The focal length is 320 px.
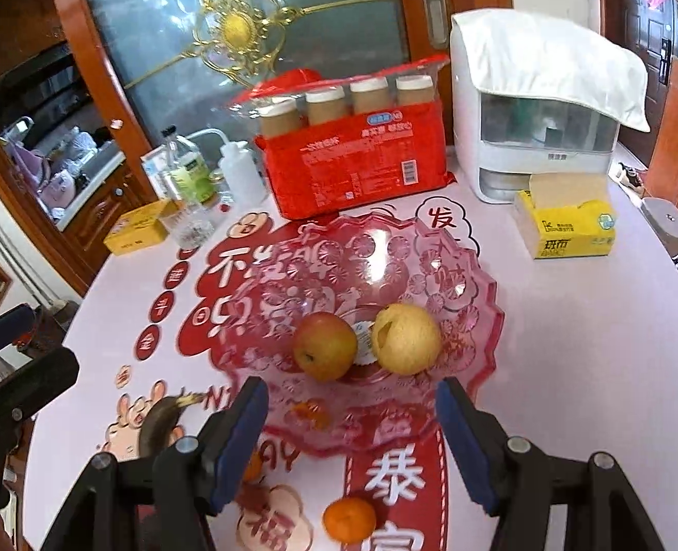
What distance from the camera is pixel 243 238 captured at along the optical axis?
0.516 m

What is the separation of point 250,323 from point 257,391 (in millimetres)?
230

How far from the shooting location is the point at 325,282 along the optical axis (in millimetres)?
386

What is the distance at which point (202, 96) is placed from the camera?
535mm

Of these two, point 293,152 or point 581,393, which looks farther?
point 293,152

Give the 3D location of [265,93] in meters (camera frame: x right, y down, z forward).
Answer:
(-0.104, -0.256, 0.382)

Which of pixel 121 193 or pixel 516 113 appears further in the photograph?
pixel 121 193

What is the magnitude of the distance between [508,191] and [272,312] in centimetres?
37.4

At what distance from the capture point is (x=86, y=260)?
111.2 centimetres

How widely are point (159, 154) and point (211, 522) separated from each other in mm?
704

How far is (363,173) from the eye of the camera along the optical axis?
45.4cm

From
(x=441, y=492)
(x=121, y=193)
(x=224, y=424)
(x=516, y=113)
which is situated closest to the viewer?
(x=224, y=424)

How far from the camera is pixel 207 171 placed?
0.581m

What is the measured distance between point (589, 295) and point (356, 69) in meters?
0.528

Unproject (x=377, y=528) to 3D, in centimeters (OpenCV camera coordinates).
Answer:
(3.2, 22.0, 20.9)

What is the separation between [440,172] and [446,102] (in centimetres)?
15.1

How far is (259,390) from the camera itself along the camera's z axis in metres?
0.106

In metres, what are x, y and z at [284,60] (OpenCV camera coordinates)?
(-0.103, -0.401, 0.481)

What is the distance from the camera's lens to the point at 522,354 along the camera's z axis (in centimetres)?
28.5

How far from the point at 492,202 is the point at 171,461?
49.7cm

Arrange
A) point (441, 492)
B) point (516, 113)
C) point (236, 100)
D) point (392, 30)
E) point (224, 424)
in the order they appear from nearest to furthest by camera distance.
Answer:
point (224, 424), point (441, 492), point (516, 113), point (236, 100), point (392, 30)

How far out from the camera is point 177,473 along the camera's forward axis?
61mm

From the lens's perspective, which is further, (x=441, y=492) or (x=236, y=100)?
(x=236, y=100)
